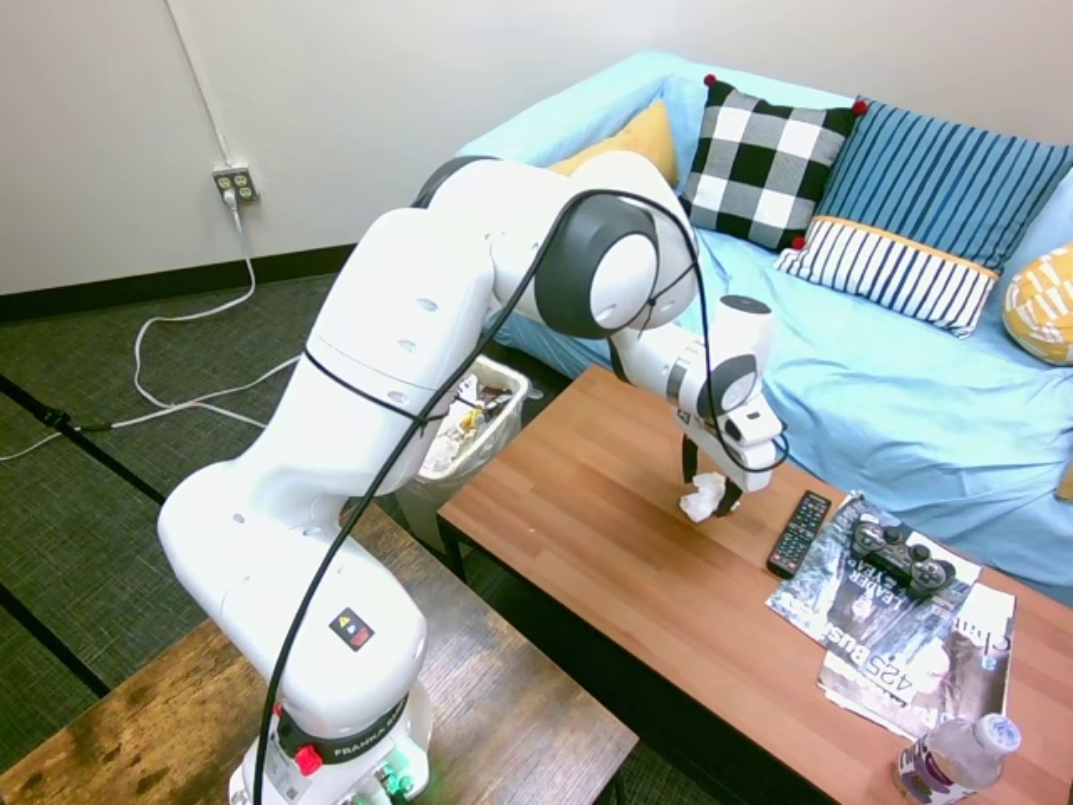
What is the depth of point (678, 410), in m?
1.045
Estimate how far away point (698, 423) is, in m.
0.998
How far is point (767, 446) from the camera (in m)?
0.895
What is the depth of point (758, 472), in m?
0.900
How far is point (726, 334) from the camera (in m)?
0.821
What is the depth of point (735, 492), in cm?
97.4
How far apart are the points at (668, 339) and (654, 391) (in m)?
0.070
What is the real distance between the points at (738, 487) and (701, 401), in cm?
22.5
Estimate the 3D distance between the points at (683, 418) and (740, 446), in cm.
15.3
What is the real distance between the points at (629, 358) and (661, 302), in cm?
23.8
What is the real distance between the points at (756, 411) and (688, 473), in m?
0.207
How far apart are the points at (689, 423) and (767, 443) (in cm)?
14.6
